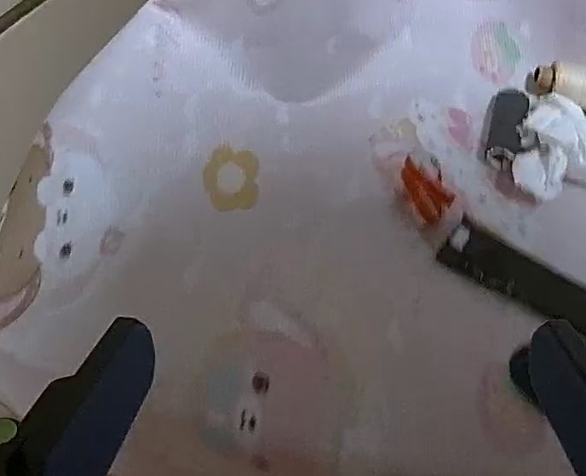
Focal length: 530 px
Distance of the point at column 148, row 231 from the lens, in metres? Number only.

0.194

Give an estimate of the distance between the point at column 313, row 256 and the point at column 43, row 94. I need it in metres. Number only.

0.377

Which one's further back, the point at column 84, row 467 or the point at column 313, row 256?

point at column 313, row 256

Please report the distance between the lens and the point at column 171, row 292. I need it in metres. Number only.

0.176

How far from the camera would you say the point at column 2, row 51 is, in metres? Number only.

0.372

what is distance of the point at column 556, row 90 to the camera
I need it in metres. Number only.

0.221

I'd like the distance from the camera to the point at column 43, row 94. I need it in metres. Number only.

0.438

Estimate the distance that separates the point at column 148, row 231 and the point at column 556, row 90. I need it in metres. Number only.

0.195

